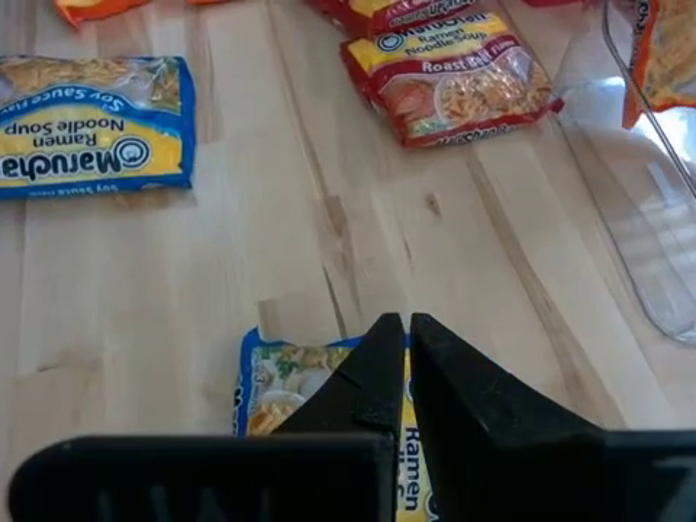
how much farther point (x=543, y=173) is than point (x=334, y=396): 10.7 inches.
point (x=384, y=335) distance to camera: 3.6 inches.
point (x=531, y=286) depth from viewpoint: 11.7 inches.
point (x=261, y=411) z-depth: 9.2 inches.
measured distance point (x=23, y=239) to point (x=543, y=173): 13.7 inches.
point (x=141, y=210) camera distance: 12.2 inches.
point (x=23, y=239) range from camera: 11.7 inches.
